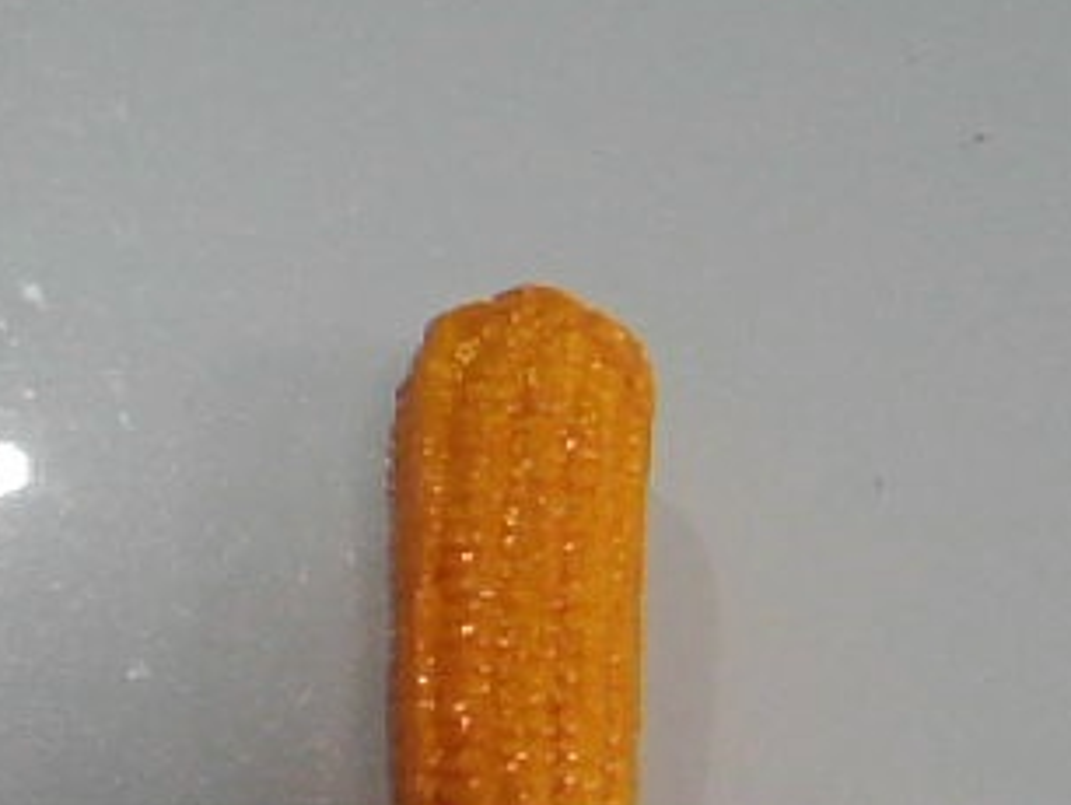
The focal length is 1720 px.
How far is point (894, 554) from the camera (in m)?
0.32
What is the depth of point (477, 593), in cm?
27.2
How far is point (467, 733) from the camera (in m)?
0.27
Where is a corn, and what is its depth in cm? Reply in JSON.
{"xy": [523, 729], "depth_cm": 26.4}
